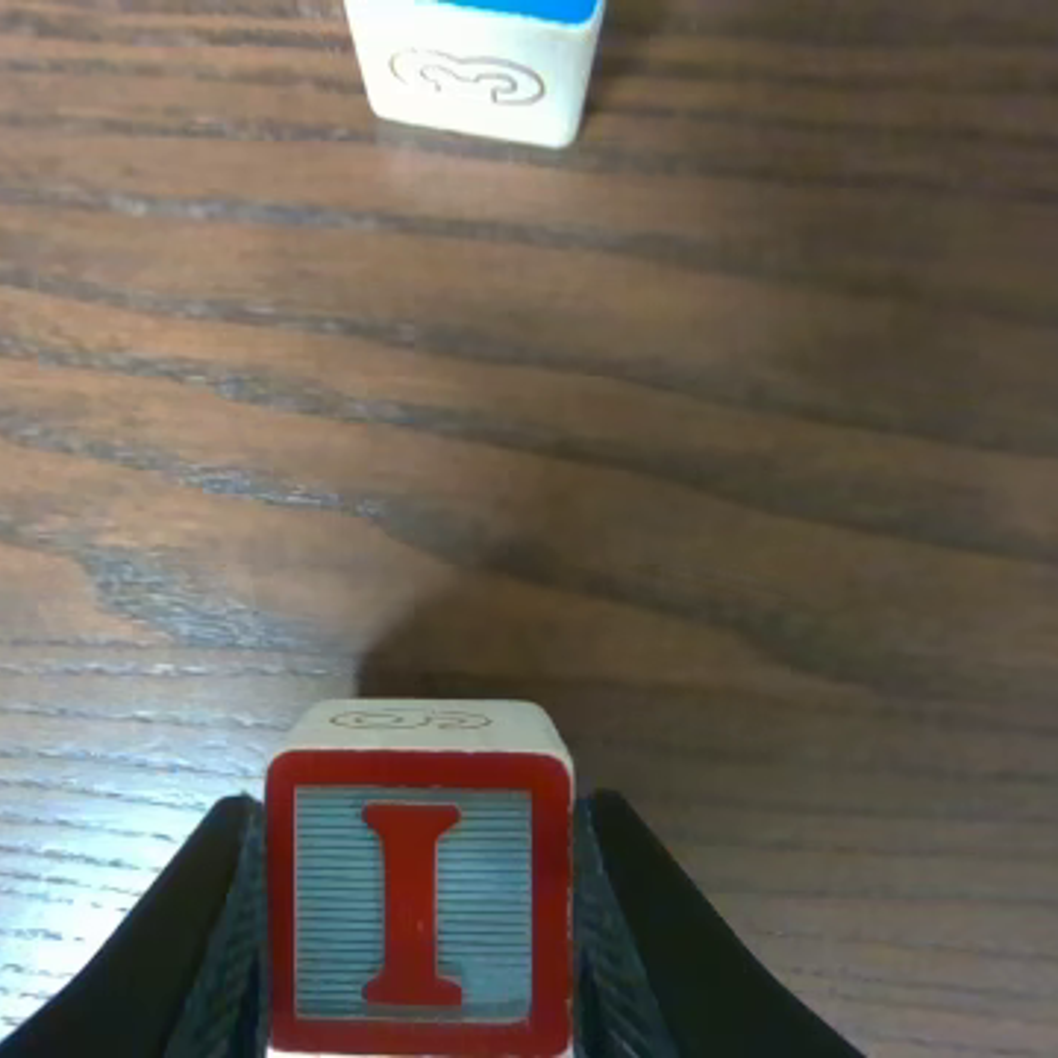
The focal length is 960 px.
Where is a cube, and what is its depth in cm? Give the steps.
Position in the image: (418, 789)
Edges: (268, 878), (568, 878)
Size in the image = 568 - 268 = 300 px
Actual size ≈ 2.5 cm
Depth = focal length * actual size / size in the image = 960 * 2.5 / 300 = 8.0 cm
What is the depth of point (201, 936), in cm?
6.9
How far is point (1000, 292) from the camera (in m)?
0.128
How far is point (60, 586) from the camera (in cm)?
13.8
